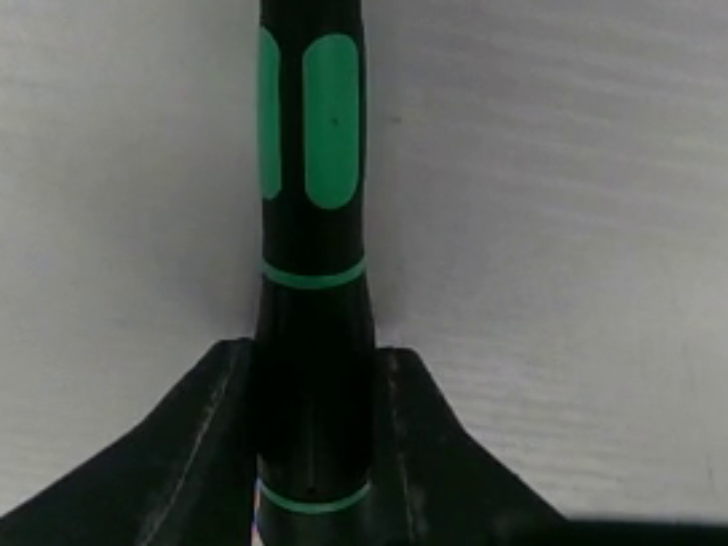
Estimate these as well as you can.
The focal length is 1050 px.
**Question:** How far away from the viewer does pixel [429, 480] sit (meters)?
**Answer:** 0.094

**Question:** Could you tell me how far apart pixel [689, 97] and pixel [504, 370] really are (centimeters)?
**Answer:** 4.9

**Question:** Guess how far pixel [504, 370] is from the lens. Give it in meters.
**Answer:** 0.159

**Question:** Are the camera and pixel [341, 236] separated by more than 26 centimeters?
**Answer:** Nope.

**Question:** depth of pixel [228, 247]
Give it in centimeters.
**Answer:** 14.4

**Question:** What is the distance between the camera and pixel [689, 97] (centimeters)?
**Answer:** 13.8

